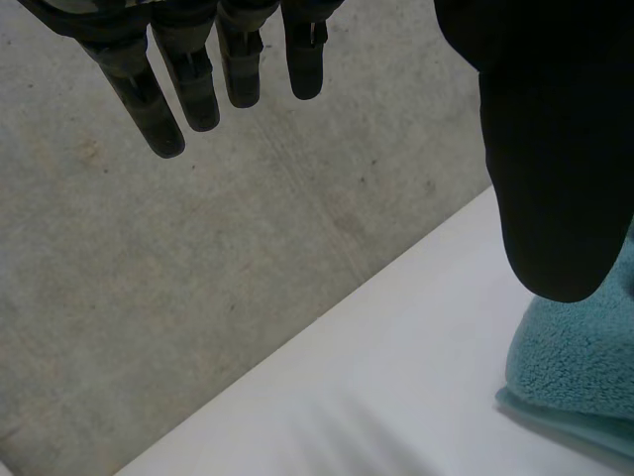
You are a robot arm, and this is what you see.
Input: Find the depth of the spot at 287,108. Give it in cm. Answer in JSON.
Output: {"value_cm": 64.8}
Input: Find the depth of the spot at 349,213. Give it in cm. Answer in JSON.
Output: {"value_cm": 68.2}
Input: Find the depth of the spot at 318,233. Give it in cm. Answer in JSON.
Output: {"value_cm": 66.4}
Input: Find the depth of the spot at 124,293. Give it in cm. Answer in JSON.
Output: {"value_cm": 56.8}
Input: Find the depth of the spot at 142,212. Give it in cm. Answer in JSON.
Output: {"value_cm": 57.7}
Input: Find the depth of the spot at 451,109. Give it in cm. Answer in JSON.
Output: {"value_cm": 74.9}
